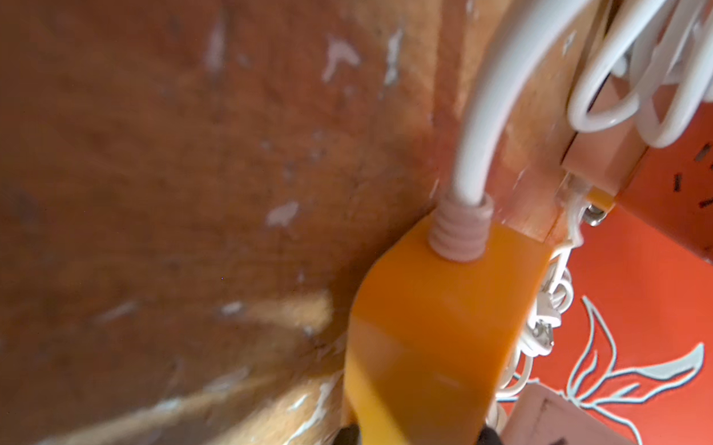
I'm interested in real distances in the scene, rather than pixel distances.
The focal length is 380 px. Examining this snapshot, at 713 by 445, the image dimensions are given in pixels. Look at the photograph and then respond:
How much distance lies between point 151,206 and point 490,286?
61 mm

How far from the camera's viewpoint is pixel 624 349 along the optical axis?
54.1cm

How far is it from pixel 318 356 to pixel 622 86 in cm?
16.3

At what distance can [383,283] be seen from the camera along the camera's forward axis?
0.075 metres

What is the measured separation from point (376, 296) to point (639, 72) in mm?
148

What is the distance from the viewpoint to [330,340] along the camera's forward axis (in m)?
0.097

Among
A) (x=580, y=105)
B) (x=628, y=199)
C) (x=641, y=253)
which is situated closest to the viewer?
(x=580, y=105)

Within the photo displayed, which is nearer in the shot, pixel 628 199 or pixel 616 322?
pixel 628 199

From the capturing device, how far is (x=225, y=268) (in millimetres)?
57

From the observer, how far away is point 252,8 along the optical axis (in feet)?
0.134

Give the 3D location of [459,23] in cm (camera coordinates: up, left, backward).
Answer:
(3.2, -1.8, -6.4)

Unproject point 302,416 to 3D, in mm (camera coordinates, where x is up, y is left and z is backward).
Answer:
(-52, 14, -111)

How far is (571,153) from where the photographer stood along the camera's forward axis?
18.3cm

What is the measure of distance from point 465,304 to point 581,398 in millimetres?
657

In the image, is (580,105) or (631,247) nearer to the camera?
(580,105)

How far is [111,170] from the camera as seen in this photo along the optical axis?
40 millimetres

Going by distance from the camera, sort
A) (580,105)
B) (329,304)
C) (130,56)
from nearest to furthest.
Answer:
(130,56) < (329,304) < (580,105)

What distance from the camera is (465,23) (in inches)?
2.55

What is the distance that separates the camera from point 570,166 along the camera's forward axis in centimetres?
18.7

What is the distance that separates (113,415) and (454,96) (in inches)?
2.90

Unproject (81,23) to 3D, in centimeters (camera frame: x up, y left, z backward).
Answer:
(1.5, 2.1, -3.4)

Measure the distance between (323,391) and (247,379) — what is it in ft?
0.132

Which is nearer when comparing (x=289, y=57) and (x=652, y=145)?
(x=289, y=57)
